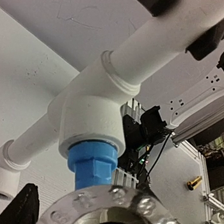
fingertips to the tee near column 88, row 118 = 0.0 cm to the left, then 2.0 cm up, then 3.3 cm forward.
